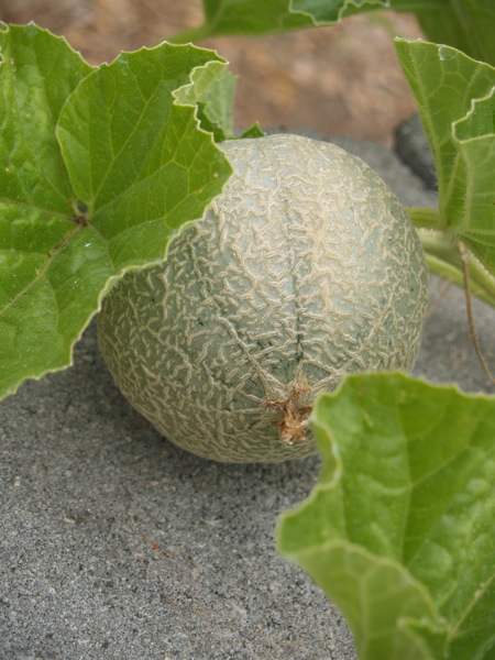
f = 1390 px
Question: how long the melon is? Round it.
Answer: approx. 0.13m

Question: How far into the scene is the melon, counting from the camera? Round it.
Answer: approx. 0.54m

